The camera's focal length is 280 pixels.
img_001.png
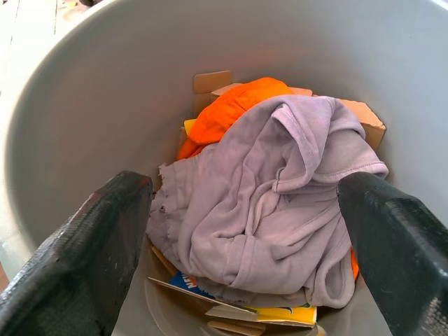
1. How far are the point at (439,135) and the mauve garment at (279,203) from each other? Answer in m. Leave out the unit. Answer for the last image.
0.150
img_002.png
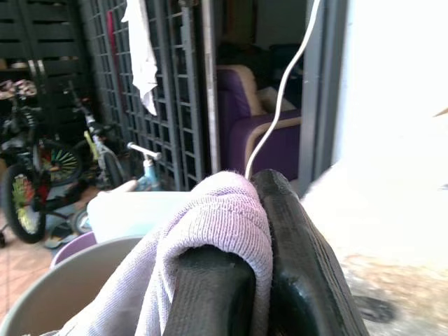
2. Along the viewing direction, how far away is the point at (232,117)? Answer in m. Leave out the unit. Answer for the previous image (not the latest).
0.318
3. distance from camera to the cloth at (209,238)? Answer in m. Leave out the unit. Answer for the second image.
0.058
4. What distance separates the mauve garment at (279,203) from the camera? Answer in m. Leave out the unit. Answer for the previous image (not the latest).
0.299
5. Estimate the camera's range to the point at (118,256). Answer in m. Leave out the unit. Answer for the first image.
0.072
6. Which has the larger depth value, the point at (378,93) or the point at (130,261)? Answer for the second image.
point at (378,93)
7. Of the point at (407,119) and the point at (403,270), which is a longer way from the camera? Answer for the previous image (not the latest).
point at (407,119)
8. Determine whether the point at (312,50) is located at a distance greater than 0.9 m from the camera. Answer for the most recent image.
nope
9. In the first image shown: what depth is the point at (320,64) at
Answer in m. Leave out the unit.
0.307
